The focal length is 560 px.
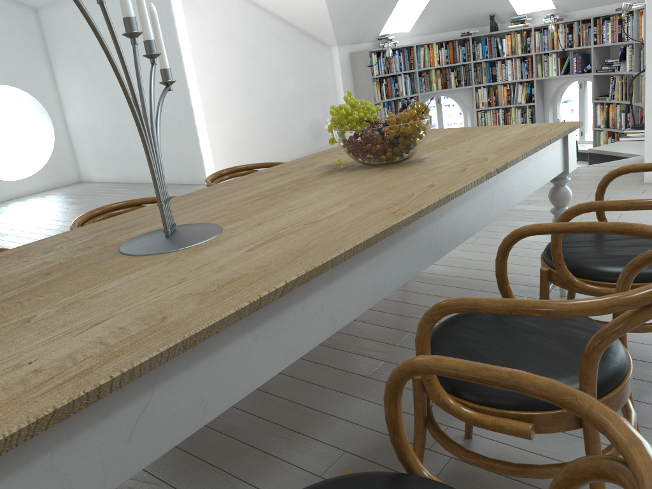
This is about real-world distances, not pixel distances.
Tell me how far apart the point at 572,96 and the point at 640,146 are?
78.4 ft

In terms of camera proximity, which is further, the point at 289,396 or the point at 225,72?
the point at 225,72

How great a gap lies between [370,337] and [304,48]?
630 cm

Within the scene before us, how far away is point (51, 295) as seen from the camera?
3.83 ft

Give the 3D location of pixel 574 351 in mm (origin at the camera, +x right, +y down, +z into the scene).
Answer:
(549, 275, 1249)

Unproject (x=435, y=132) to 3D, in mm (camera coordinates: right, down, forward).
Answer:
(536, -465, 2752)

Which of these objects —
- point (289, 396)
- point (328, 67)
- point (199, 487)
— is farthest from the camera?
point (328, 67)

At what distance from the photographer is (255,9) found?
7250 millimetres

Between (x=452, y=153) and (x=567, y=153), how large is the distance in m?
0.62

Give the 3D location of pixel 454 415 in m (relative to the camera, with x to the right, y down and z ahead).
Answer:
(0.27, 0.40, 1.19)

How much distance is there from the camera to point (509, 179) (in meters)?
1.94

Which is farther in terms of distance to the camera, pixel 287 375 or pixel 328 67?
pixel 328 67

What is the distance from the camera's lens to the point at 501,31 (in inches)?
345

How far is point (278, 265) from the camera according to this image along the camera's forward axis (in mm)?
1141

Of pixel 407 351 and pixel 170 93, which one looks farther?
pixel 170 93

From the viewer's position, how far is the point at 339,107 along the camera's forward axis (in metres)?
2.01

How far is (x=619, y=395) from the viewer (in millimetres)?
1167

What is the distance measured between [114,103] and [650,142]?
6.56 meters

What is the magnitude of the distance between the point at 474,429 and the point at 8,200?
8179 mm

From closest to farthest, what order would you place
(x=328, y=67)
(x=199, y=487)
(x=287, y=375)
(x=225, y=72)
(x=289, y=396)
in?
1. (x=199, y=487)
2. (x=289, y=396)
3. (x=287, y=375)
4. (x=225, y=72)
5. (x=328, y=67)

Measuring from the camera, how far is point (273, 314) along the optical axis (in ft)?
3.55

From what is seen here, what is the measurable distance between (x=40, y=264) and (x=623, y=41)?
790cm

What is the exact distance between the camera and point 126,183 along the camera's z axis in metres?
8.14
